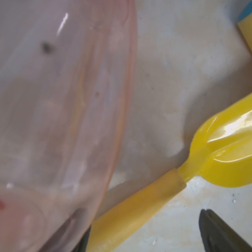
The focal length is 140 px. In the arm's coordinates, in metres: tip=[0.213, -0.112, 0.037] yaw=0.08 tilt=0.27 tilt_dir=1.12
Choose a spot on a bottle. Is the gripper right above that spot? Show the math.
Bottle: at (21, 109)
Going straight down, the gripper lands at: (137, 191)
Error right in the image ≈ -0.077 m
Error up in the image ≈ 0.064 m
Image right, in the arm's axes = (cos(yaw), sin(yaw)) = (cos(0.08), sin(0.08)) = (0.997, 0.080)
Image up, in the arm's axes = (-sin(yaw), cos(yaw)) = (-0.080, 0.997)
Move = error right × image right + error up × image up = -0.077 × (0.997, 0.080) + 0.064 × (-0.080, 0.997) = (-0.082, 0.058) m
Goal = tip + move = (0.213, -0.112) + (-0.082, 0.058) = (0.131, -0.054) m
Distance to move = √((-0.082)² + 0.058²) = 0.100 m
Lined up (within 0.02 m)? 0.100 ≥ 0.02, so no
